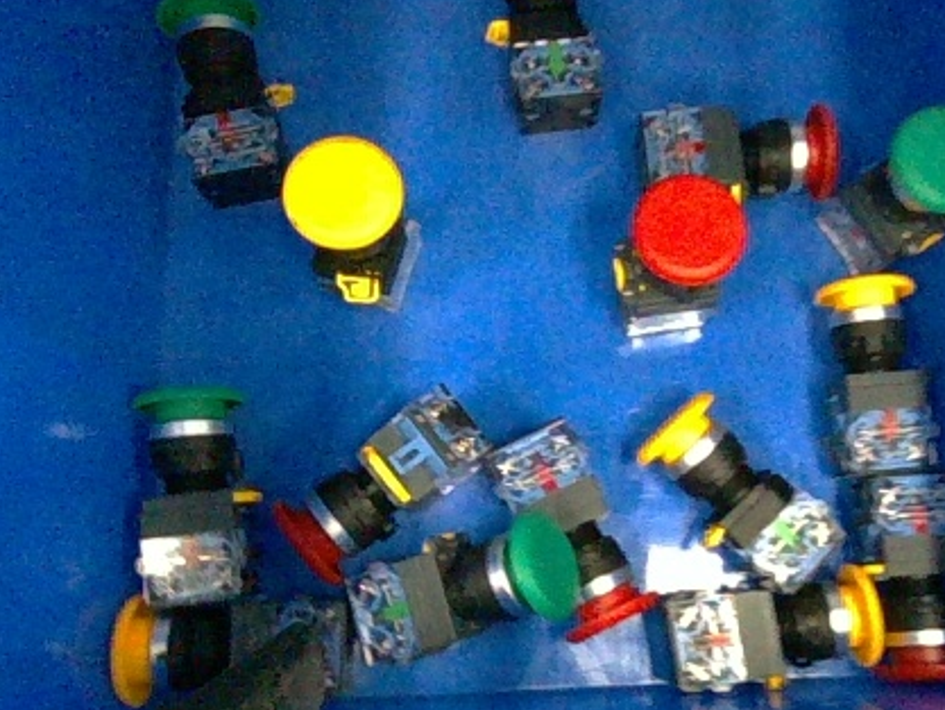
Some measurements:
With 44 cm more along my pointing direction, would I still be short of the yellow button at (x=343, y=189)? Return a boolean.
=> false
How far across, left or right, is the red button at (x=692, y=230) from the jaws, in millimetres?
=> 21 mm to the right
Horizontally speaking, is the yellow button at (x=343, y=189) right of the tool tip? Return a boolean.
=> false
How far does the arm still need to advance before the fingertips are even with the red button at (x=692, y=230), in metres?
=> 0.219 m
